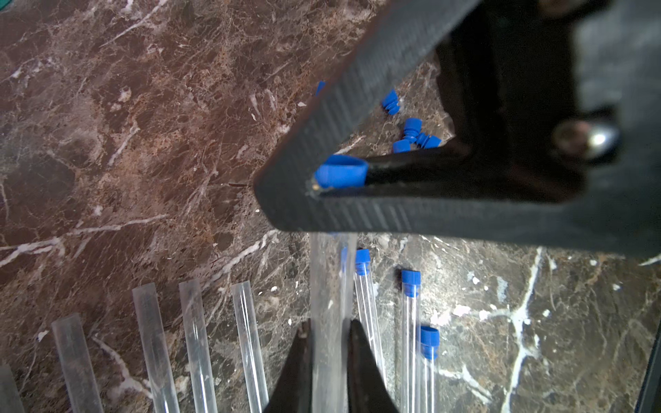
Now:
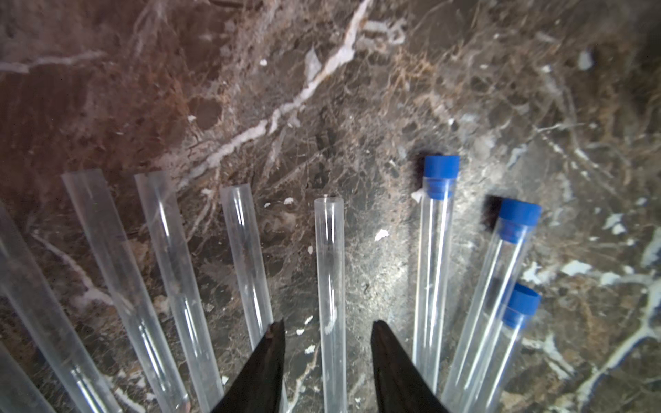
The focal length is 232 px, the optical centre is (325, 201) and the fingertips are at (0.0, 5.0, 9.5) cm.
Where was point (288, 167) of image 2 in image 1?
[273, 267]
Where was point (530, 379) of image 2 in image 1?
[463, 408]
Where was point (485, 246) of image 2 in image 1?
[400, 303]
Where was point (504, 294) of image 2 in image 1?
[416, 334]
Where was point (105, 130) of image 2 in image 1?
[160, 258]
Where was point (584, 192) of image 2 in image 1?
[447, 260]
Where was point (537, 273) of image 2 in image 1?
[439, 318]
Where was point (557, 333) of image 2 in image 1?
[468, 363]
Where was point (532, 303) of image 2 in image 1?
[435, 337]
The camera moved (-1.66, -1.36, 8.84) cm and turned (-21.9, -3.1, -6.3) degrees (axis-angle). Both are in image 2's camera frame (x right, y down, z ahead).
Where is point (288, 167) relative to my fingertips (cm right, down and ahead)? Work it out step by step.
In image 1: (273, 267)
Lens distortion: small
Corrected for the turn = (273, 267) rotated by (21.9, 3.1, 6.3) degrees = (286, 171)
Disparity in y = 171 - 167 = 4 px, too small to triangulate
Depth by eye ≈ 12.5 cm
Right of the camera = (x - centre x) · depth / focal length = (288 - 325) · 12.5 / 232 = -2.0 cm
Down from the camera = (y - centre y) · depth / focal length = (167 - 201) · 12.5 / 232 = -1.8 cm
Offset = (right, down, depth) - fingertips = (-2.0, -1.8, 12.5) - (0.0, 5.0, 9.5) = (-2.0, -6.8, 3.0) cm
Would closing now pinch that exact spot? no
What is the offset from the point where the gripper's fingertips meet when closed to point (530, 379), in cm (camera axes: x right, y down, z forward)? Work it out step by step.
In image 1: (463, 408)
Lens distortion: small
Corrected for the turn = (463, 408) rotated by (21.9, 3.1, 6.3) degrees = (433, 299)
Disparity in x = 433 - 530 = -97 px
Pixels from centre = 433 - 325 = 108 px
Depth = (focal length · move right - pixels from centre · move ahead) / disparity = (232 · (-1.66) - 108 · 8.84) / (-97) = (-385.12 - 954.72) / (-97) = -1339.84 / (-97) = 13.8 cm
Right of the camera ≈ 12.3 cm
Down from the camera ≈ 10.0 cm
Offset = (right, down, depth) - fingertips = (12.3, 10.0, 13.8) - (0.0, 5.0, 9.5) = (12.3, 5.0, 4.3) cm
Would closing now pinch that exact spot? no
